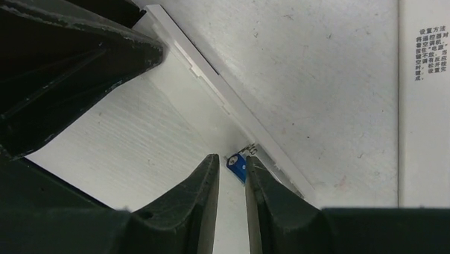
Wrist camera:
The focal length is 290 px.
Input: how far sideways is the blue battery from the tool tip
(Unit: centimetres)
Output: right 0.2 cm
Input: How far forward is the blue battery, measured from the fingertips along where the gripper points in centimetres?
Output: 0.8 cm
